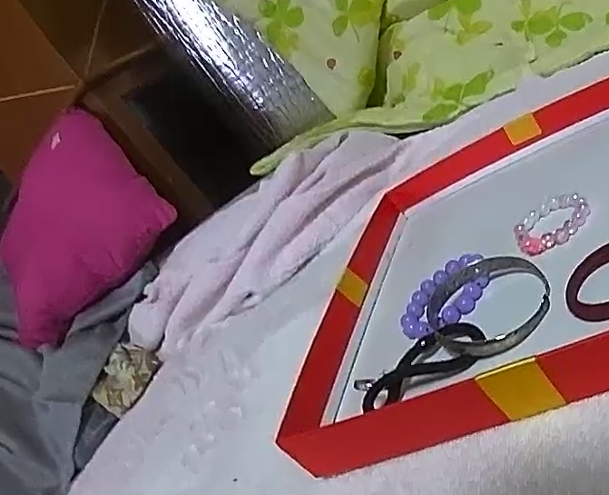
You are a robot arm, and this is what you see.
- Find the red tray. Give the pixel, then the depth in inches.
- 554,385, 7 in
